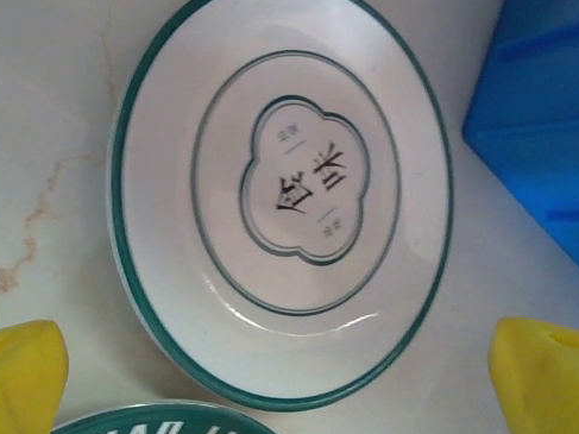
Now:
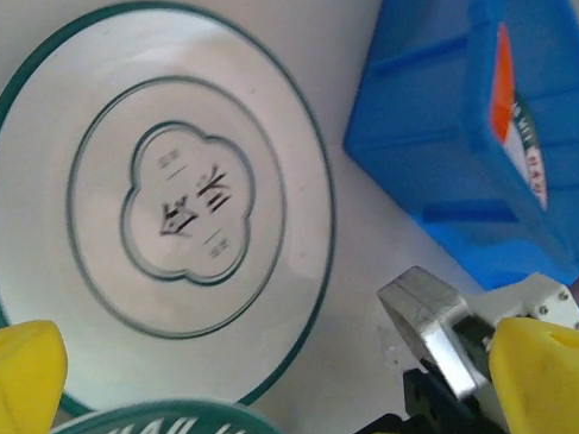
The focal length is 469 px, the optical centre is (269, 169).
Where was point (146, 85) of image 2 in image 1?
[270, 57]
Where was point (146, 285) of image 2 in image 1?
[262, 258]
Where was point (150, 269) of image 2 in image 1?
[265, 242]
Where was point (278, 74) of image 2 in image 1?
[401, 51]
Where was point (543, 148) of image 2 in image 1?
out of view
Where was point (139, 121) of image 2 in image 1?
[262, 94]
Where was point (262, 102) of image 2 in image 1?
[382, 81]
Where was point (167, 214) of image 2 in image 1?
[283, 188]
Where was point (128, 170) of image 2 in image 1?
[249, 141]
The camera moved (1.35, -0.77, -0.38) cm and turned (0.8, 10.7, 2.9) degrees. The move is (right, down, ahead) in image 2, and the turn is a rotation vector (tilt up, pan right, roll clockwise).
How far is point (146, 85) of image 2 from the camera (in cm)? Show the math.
Same point in image 1: (270, 57)
Lens distortion: small
Corrected for the turn = (270, 57) rotated by (-0.8, -10.7, -2.9) degrees = (176, 64)
Disparity in x = 176 − 146 = 30 px
Pixels from centre = 176 − 269 = -93 px
Depth = (focal length × move right − pixels from centre × move ahead) ÷ disparity = (469 × 1.35 − (-93) × (-0.38)) ÷ 30 = (633.15 − 35.34) ÷ 30 = 597.81 ÷ 30 = 19.9 cm
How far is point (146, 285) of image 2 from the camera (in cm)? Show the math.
Same point in image 1: (262, 258)
Lens distortion: small
Corrected for the turn = (262, 258) rotated by (-0.8, -10.7, -2.9) degrees = (178, 269)
Disparity in x = 178 − 146 = 32 px
Pixels from centre = 178 − 269 = -91 px
Depth = (focal length × move right − pixels from centre × move ahead) ÷ disparity = (469 × 1.35 − (-91) × (-0.38)) ÷ 32 = (633.15 − 34.58) ÷ 32 = 598.57 ÷ 32 = 18.7 cm
